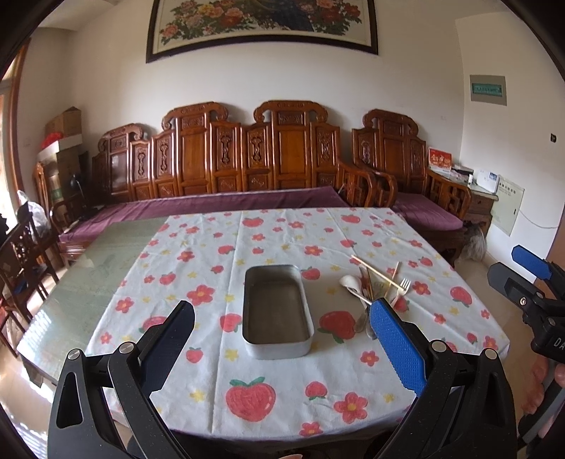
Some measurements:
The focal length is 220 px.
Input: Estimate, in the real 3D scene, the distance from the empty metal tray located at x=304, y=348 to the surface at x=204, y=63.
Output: My estimate is 178.4 cm.
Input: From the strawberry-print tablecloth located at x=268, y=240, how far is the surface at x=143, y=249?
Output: It comes to 44.6 cm.
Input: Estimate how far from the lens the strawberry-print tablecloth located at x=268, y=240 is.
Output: It's roughly 69.3 cm from the lens.
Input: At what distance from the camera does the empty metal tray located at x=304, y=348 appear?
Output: The empty metal tray located at x=304, y=348 sits about 33.4 cm away.
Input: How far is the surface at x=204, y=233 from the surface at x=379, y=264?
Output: 58.6 cm
